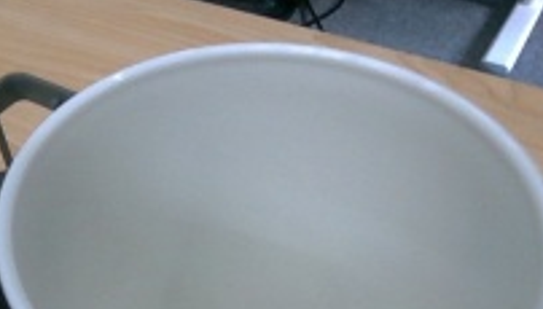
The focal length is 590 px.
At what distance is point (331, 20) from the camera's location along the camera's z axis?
1643 millimetres

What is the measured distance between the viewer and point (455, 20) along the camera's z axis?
1.66 m

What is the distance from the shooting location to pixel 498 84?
1.218 ft

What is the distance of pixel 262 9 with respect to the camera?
156.0 cm

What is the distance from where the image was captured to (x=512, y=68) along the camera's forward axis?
1467 millimetres

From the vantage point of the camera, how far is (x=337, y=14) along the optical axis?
1670 millimetres

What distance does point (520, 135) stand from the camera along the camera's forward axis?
334 mm

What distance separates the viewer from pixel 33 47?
1.264 feet
